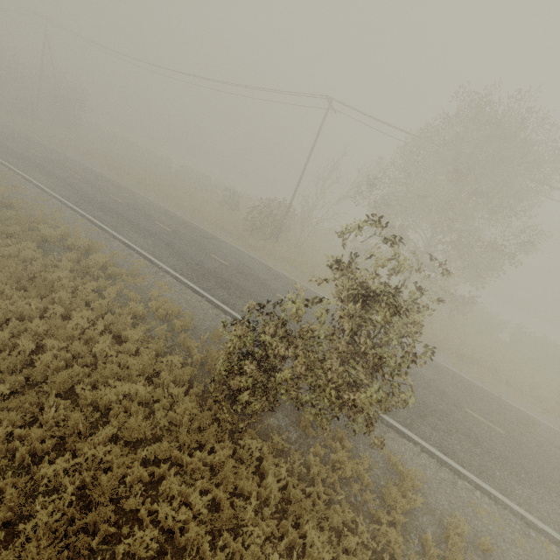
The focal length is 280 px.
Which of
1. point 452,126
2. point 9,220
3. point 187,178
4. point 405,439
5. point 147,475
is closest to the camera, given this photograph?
point 147,475

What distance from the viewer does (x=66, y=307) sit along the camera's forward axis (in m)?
9.33

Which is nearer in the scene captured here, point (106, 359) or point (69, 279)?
point (106, 359)

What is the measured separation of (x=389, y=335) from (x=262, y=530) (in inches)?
196

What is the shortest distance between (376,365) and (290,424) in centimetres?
405

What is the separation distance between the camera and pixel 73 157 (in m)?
27.0

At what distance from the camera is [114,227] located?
52.2 ft

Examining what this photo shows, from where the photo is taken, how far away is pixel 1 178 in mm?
16703

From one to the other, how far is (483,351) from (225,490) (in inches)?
777

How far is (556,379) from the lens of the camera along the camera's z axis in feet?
65.5

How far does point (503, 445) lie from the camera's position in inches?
416

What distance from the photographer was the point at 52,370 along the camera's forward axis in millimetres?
7152

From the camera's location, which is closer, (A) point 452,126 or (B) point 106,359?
(B) point 106,359

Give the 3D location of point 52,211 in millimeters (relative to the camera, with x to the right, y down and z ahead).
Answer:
(-12462, -3770, 15367)

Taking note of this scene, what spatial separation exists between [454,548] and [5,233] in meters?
18.1

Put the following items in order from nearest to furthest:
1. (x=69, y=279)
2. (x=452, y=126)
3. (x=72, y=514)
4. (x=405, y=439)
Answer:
(x=72, y=514), (x=405, y=439), (x=69, y=279), (x=452, y=126)

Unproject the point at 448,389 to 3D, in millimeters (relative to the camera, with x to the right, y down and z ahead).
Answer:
(7693, 5016, 12789)

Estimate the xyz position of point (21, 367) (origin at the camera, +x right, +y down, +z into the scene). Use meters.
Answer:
(-6.54, 2.20, 7.09)

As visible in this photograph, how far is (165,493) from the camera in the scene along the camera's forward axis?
5668mm

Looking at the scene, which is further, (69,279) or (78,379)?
(69,279)

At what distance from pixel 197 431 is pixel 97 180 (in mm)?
23098
